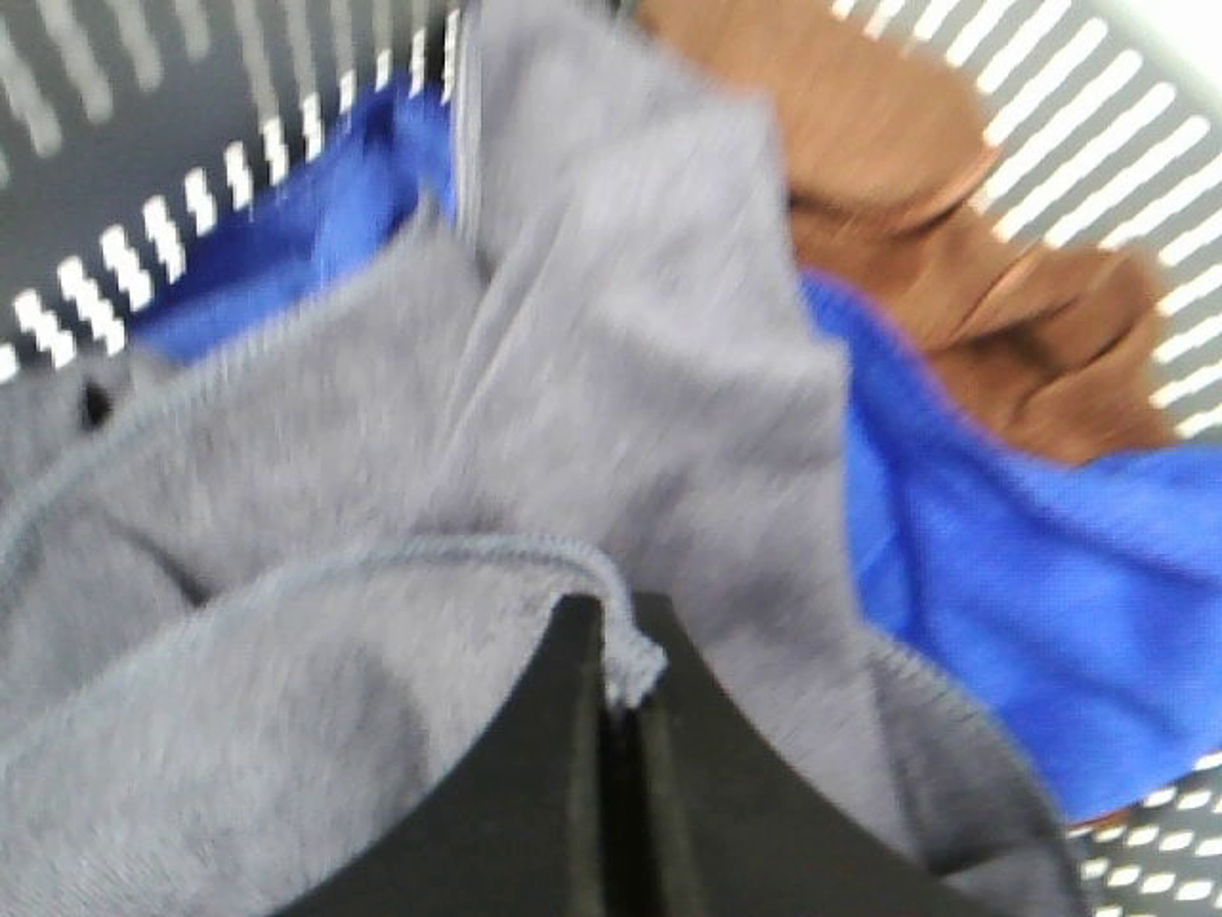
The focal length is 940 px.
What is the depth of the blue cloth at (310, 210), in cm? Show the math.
Physical span ≈ 7.7 cm
Edge pixels: (157, 298), (447, 132)
Apparent span = √((447 − 157)² + (298 − 132)²) = 334 px
Distance = focal length × physical span / apparent span = 940 × 7.7 / 334 = 21.7 cm
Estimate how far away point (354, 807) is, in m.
0.166
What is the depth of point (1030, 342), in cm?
25.4
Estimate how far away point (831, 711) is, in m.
0.207
